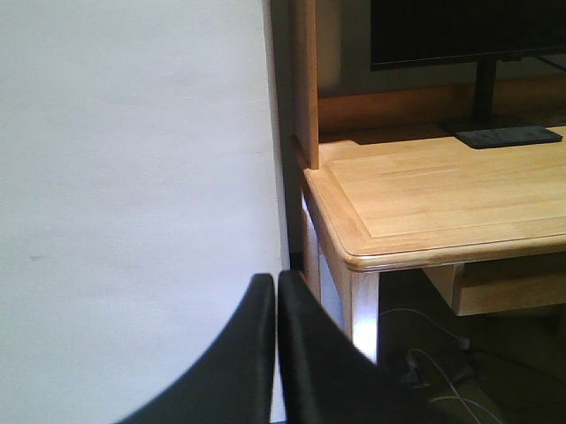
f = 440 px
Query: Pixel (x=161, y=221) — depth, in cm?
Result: Approximately 80.5 centimetres
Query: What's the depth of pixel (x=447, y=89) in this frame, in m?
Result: Approximately 0.973 metres
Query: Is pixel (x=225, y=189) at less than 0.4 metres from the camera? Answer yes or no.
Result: No
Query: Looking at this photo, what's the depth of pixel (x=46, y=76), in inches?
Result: Approximately 27.0 inches
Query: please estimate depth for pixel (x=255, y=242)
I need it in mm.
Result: Approximately 839 millimetres
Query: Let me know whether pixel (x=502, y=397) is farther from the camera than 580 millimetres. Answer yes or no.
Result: Yes
